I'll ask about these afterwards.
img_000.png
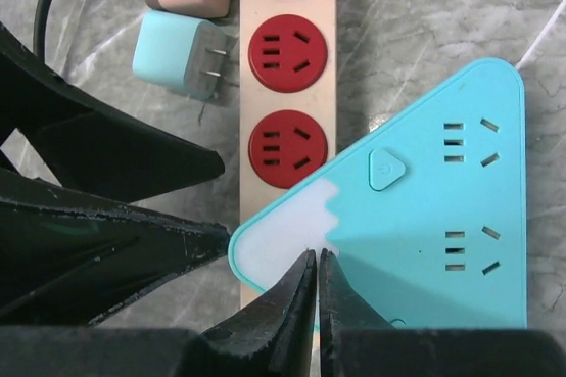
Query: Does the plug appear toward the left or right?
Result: Left.
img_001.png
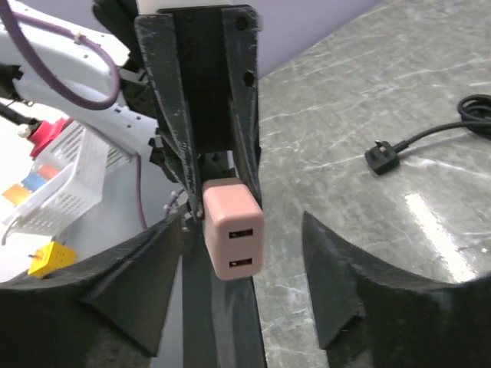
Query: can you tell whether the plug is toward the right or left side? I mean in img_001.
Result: Right.
